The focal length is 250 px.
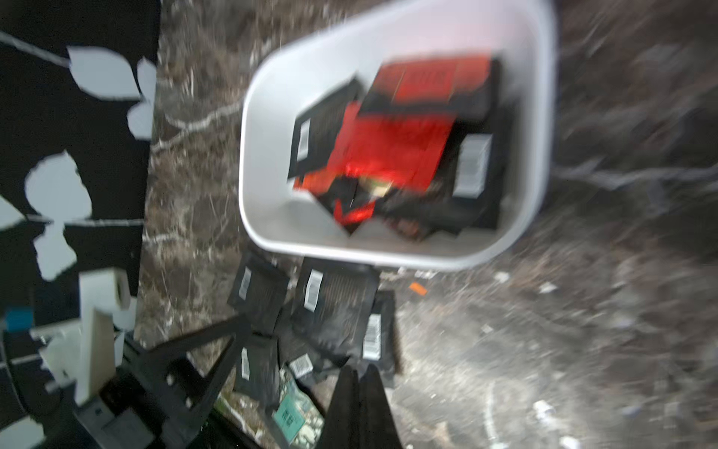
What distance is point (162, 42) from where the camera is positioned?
471mm

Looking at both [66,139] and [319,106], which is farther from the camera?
[66,139]

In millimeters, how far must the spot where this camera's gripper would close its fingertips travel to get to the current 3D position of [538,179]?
126

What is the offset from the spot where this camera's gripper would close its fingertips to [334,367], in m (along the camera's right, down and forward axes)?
(-0.022, 0.083, 0.167)

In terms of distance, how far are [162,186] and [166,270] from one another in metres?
0.143

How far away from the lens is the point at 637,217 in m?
0.159

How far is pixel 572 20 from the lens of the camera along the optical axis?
17.6cm

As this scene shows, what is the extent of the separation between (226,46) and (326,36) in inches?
10.34

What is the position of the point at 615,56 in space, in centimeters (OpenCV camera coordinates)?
(17.1, -10.7, 16.5)

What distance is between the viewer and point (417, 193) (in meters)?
0.185

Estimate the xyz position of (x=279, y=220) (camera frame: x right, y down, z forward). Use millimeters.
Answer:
(-78, -10, 260)

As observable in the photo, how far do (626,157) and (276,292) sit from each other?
328 millimetres

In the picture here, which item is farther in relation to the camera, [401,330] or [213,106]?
[213,106]

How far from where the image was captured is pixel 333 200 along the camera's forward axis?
0.232 meters

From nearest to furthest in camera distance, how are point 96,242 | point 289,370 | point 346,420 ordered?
point 346,420, point 289,370, point 96,242

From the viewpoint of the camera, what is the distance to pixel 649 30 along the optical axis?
158mm

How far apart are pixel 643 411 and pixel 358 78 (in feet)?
0.996

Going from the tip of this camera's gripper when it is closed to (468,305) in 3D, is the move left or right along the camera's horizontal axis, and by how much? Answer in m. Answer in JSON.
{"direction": "right", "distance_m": 0.092}

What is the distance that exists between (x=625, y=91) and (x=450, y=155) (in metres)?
0.114

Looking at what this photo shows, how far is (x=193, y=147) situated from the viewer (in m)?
0.411

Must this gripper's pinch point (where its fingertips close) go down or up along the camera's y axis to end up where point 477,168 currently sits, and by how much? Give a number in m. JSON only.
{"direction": "up", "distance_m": 0.089}

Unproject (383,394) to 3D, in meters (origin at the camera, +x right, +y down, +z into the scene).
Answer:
(0.008, 0.045, 0.074)

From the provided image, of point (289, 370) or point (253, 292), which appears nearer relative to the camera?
point (289, 370)

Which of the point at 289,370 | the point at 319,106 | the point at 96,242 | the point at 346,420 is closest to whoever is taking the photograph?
the point at 346,420

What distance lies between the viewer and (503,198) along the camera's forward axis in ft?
0.522

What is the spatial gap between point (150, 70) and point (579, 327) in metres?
0.735

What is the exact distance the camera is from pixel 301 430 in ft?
0.918
